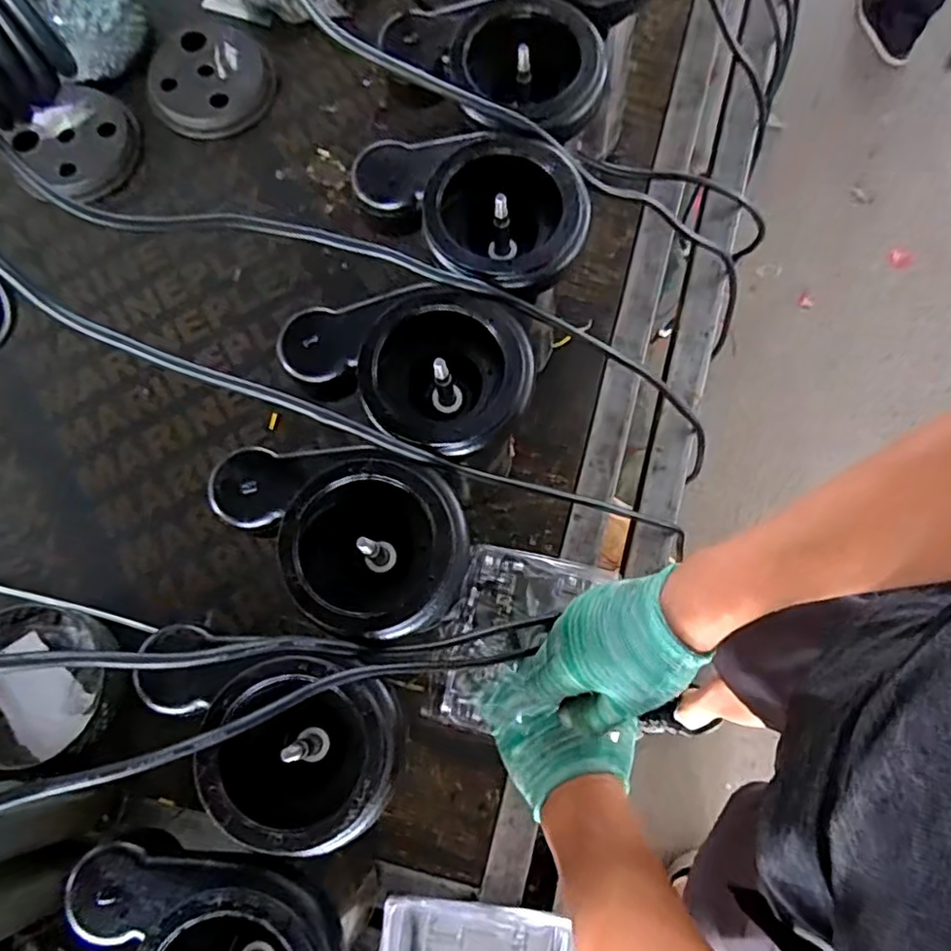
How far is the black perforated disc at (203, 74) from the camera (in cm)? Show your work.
Edges: (146, 80), (276, 80)
True size ≈ 13.7 cm
Size in pixels = 276 - 146 = 130 px
Focal length ≈ 630 px
Depth = focal length × true size / size in pixels = 630 × 13.7 / 130 = 66.4 cm
